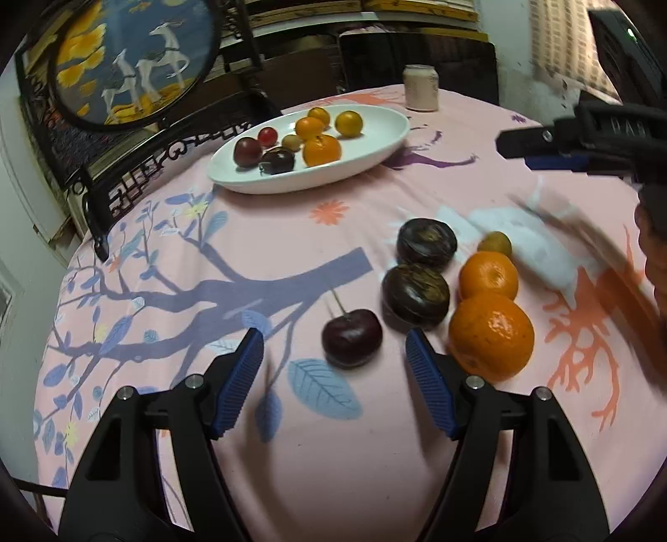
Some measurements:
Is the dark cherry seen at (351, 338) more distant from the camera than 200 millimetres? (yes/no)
no
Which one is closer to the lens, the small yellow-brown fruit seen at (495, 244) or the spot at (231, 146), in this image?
the small yellow-brown fruit seen at (495, 244)
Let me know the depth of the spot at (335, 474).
~9.1 centimetres
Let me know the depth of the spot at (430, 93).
~36.2 centimetres
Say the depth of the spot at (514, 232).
~17.0 centimetres
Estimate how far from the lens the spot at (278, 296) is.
~16.7 centimetres
